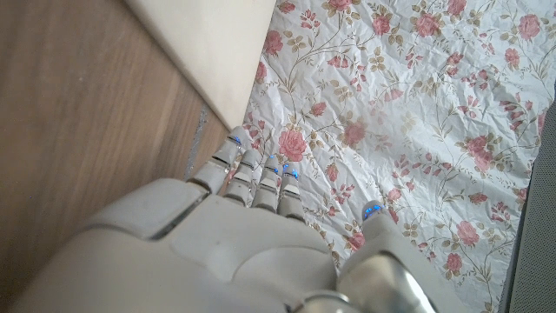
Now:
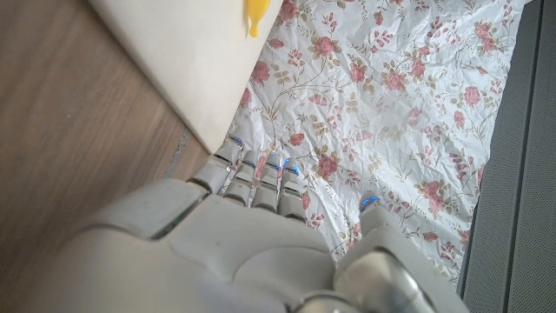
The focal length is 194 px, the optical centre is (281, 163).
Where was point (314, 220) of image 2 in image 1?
[344, 191]
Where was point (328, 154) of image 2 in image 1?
[354, 120]
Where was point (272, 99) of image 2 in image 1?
[288, 70]
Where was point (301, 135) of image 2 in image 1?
[323, 104]
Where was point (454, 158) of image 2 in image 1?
[507, 106]
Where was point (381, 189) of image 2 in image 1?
[417, 151]
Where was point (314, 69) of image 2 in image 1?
[330, 28]
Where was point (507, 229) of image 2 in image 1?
out of view
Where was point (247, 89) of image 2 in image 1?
[260, 63]
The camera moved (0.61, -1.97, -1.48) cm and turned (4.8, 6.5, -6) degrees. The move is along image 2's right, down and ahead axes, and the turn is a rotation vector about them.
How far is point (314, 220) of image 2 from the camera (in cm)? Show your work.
Same point in image 1: (344, 191)
Lens distortion: small
Corrected for the turn = (344, 191) rotated by (-4.8, -6.5, 6) degrees = (317, 212)
Parallax in y = 212 - 220 = -8 px, too small to triangulate
Estimated depth ≈ 55.1 cm
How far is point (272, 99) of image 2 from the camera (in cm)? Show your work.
Same point in image 1: (288, 70)
Lens distortion: small, but non-square pixels can throw off triangulation
Estimated depth ≈ 56.9 cm
